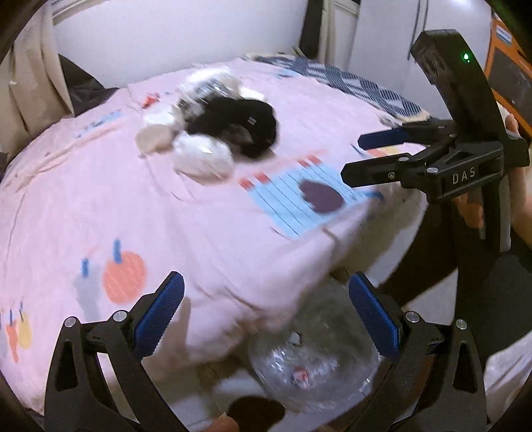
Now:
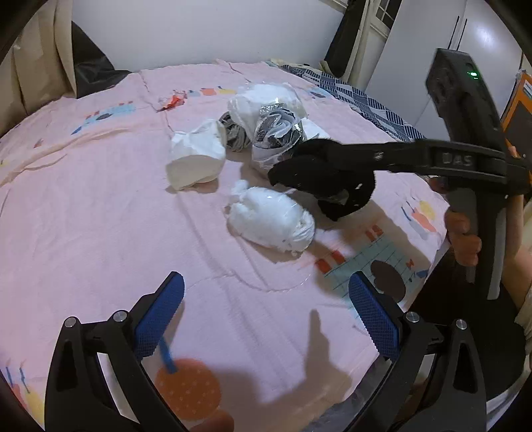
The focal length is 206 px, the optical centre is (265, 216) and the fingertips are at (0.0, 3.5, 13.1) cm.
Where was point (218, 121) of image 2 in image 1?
[174, 105]
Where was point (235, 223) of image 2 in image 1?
[176, 162]
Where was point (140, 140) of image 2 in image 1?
[125, 132]
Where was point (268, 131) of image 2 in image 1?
[198, 96]
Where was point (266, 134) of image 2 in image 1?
[199, 101]
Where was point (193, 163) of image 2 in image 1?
[151, 132]
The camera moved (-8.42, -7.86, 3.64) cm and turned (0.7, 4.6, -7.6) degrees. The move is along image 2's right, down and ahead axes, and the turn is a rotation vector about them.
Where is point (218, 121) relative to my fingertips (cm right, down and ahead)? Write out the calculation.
Match in image 1: (174, 105)
Lens distortion: too large to triangulate
Depth ≈ 21.5 cm
Right of the camera ≈ -5.4 cm
Down from the camera ≈ -10.9 cm
From the fingertips = (right, down, depth) - fingertips = (-5.4, -10.9, 21.5) - (0.0, 3.5, 13.1) = (-5.4, -14.4, 8.4) cm
Between the fingers? no
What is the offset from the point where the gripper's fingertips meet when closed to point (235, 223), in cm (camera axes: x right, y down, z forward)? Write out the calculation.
Match in image 1: (176, 162)
Lens distortion: too large to triangulate
Depth ≈ 16.9 cm
Right of the camera = (x - centre x) × depth / focal length = (235 - 265) × 16.9 / 206 = -2.5 cm
Down from the camera = (y - centre y) × depth / focal length = (223 - 216) × 16.9 / 206 = 0.6 cm
From the fingertips = (right, down, depth) - fingertips = (-2.5, 0.6, 16.9) - (0.0, 3.5, 13.1) = (-2.5, -2.9, 3.8) cm
Between the fingers? no
